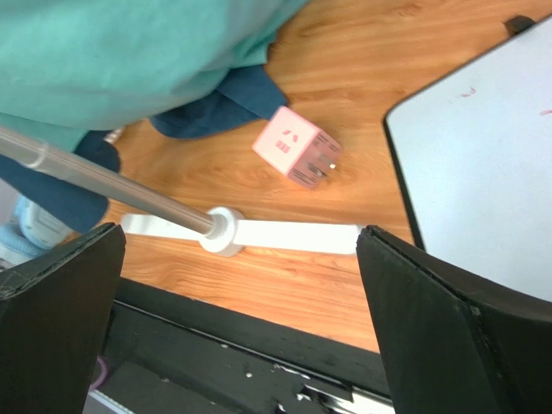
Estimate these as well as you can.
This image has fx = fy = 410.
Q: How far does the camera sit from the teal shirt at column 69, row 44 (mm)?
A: I'd estimate 398 mm.
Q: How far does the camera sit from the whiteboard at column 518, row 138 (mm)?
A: I'd estimate 256 mm.
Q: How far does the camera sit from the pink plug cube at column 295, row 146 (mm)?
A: I'd estimate 416 mm.
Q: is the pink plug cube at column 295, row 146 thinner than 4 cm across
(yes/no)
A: no
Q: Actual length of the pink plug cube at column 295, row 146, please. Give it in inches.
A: I'd put the pink plug cube at column 295, row 146 at 3.3 in.
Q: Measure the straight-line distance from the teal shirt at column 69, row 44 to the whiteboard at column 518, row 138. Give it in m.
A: My estimate is 0.385 m.
